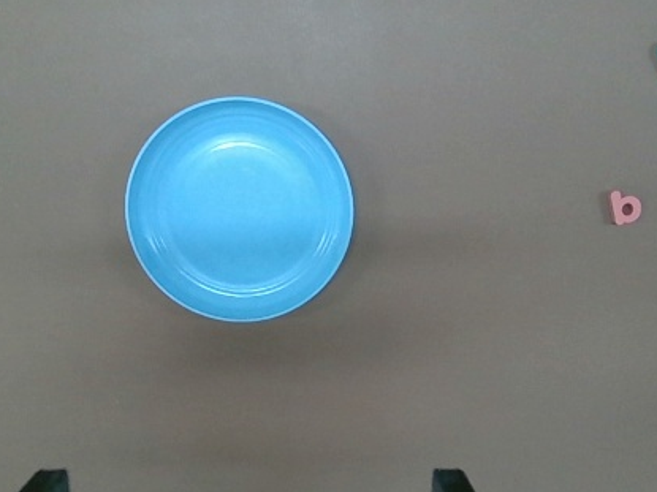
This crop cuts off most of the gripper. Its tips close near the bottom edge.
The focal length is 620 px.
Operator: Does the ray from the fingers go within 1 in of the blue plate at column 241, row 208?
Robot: no
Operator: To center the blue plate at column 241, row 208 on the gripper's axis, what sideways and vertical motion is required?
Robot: 1.4 in left and 2.6 in up
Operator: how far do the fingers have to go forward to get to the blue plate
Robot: 15.3 in
